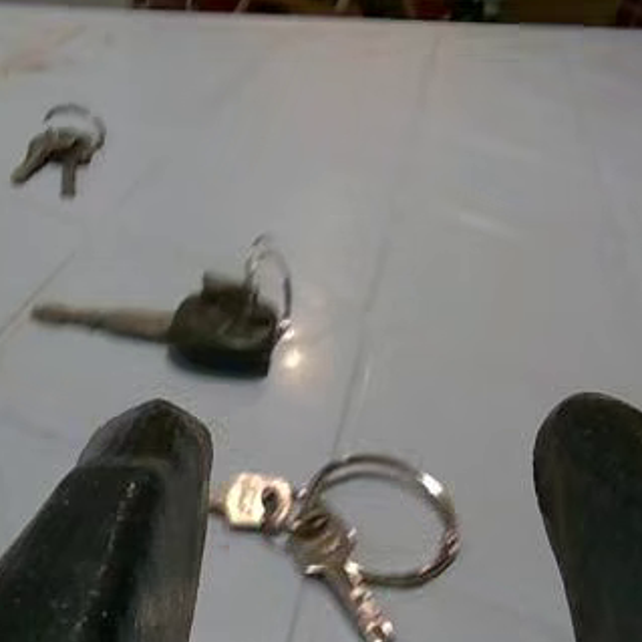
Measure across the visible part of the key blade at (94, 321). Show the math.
Actual size ~ 4.6 cm
Edges: (32, 318), (169, 326)
Size in the image = sqrt((169 - 32)**2 + (326 - 318)**2) = 137 px
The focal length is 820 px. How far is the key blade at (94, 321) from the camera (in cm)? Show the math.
Depth = focal length * actual size / size in the image = 820 * 4.6 / 137 = 27.5 cm
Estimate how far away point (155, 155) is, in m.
0.396
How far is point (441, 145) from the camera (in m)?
0.481
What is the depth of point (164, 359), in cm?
27.2
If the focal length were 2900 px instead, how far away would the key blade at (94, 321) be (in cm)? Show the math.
Depth = focal length * actual size / size in the image = 2900 * 4.6 / 137 = 97.4 cm
